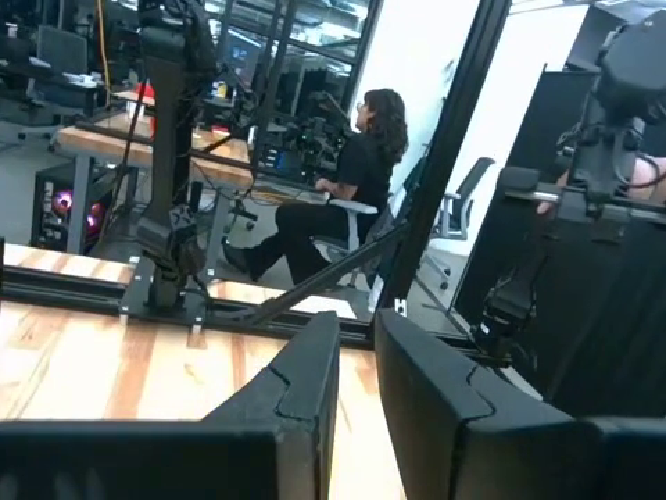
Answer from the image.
Q: As seen in the photo, which lies farther from the camera: the spot at (366, 227) or the spot at (312, 127)? Answer in a sentence.
A: The spot at (366, 227) is deeper.
Q: Please report the distance between the lens and the spot at (111, 332). No need to be exact. Answer in a sentence.
A: It's roughly 0.6 meters from the lens.
Q: Distance to the spot at (641, 317) exceeds distance to the spot at (88, 386) by how much? No need to be exact. Tell me briefly.
A: By about 1.6 meters.
Q: The spot at (312, 127) and the spot at (562, 86): distance? No need to be exact. Answer in a sentence.
A: I get 1.6 meters.
Q: So how far is the spot at (269, 129) from the spot at (111, 332)? No need to be exact. Tell me briefly.
A: ~2.1 meters
Q: what's the real distance the spot at (641, 317) to the spot at (366, 227)
No need to be exact. Answer in a sentence.
A: I get 1.4 meters.
Q: Looking at this photo, what's the depth of the spot at (562, 86)? No need to be exact. Tell me briefly.
A: 2.7 meters, roughly.
Q: So how far away from us is the spot at (269, 129) in this picture? No need to be exact. Answer in a sentence.
A: The depth is 2.5 meters.
